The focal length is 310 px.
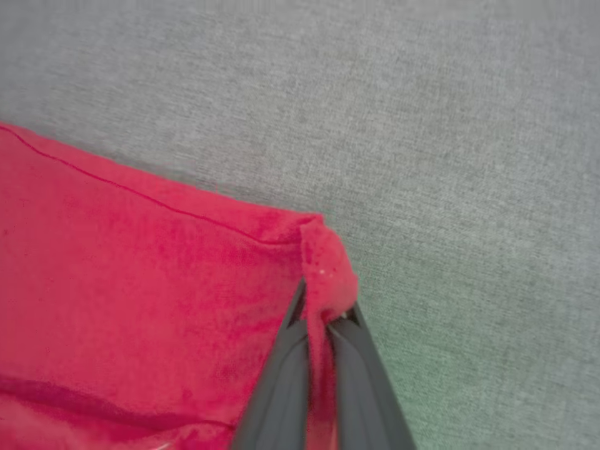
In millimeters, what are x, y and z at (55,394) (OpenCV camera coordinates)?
(-99, 69, 127)

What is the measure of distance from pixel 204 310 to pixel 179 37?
13.9cm

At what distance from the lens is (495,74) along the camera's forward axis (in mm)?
147

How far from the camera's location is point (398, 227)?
13.5 cm

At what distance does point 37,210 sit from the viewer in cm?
14.0

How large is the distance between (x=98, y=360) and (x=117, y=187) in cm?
7.2

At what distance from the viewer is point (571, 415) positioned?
11.8 cm

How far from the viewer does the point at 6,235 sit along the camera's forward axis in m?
0.139

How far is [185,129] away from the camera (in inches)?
5.93

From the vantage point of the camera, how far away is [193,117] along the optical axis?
0.497ft

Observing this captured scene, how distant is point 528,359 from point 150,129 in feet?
0.649

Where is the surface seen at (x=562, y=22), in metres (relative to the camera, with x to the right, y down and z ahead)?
(0.141, -0.109, 0.154)

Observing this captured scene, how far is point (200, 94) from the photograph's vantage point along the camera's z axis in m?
0.154

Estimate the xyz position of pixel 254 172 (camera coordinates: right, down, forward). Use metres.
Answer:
(-0.021, -0.024, 0.144)

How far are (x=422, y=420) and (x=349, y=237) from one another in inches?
3.16

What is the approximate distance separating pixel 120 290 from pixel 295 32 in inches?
5.82

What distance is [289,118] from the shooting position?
0.148 metres

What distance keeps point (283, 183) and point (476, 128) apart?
9.5cm
